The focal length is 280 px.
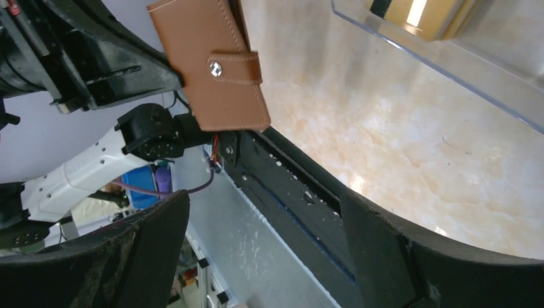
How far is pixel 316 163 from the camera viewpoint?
325mm

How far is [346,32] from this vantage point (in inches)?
9.56

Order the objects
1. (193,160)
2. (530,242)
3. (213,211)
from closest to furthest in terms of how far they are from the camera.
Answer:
1. (530,242)
2. (213,211)
3. (193,160)

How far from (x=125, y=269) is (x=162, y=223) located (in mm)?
29

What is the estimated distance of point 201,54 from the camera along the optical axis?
204mm

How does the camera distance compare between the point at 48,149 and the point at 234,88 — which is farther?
the point at 48,149

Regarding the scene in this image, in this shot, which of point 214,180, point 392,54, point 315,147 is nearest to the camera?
point 392,54

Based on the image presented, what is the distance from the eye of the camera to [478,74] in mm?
173

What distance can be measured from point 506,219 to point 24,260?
0.24m

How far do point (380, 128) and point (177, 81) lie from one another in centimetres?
17.6

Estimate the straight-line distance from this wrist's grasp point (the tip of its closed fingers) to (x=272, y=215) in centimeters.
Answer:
28.3

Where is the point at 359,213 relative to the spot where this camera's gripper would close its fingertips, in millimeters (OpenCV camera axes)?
(41, 4, -30)

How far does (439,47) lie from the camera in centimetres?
18.6

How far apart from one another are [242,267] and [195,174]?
0.26m

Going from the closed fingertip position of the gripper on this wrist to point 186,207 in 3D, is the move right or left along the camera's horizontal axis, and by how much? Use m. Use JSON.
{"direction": "left", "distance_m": 0.040}

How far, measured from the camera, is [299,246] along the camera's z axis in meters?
0.39

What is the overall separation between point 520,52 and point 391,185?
130 mm

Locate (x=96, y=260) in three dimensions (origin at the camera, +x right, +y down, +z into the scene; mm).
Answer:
(-44, 26, 68)

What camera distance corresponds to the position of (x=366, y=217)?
0.362ft

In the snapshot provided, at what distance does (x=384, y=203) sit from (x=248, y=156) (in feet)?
0.79

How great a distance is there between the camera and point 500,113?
0.553ft

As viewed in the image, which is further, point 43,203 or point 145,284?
point 43,203

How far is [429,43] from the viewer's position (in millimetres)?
191

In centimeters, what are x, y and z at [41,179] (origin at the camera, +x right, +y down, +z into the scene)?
(-37.1, 3.8, 44.0)

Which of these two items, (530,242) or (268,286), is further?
(268,286)

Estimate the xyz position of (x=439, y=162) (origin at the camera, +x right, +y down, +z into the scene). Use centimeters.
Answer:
(12.5, 0.5, 20.7)

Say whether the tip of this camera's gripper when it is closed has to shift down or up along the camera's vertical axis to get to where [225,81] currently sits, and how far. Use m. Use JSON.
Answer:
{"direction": "up", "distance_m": 0.076}
